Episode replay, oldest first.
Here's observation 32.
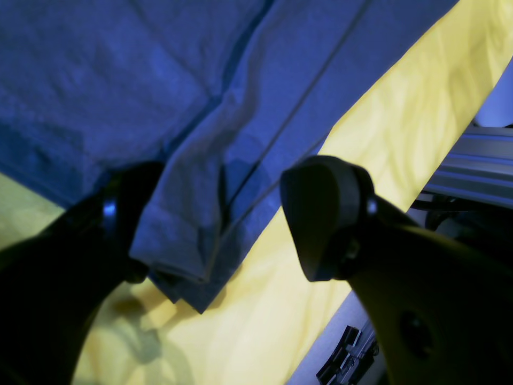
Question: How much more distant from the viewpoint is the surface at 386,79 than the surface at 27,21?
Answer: 13 cm

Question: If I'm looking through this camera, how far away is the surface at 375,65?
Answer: 19 cm

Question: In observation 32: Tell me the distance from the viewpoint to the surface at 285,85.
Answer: 16 cm

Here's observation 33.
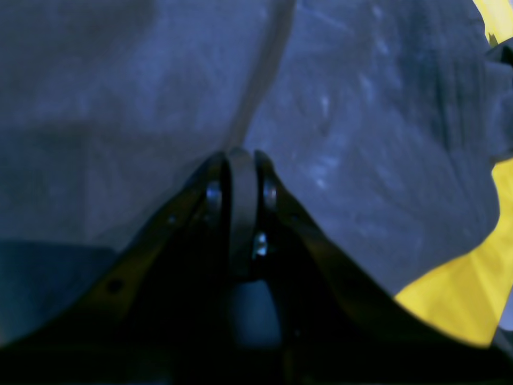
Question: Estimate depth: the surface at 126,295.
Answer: 6 cm

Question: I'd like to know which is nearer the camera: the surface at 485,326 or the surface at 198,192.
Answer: The surface at 198,192

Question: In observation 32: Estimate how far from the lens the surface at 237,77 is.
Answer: 14 cm

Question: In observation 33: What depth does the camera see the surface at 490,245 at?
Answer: 26 cm

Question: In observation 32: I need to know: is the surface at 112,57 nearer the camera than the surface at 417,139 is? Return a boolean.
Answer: True

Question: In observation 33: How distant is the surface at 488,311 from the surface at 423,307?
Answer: 9 cm

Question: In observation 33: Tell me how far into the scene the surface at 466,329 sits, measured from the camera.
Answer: 21 cm

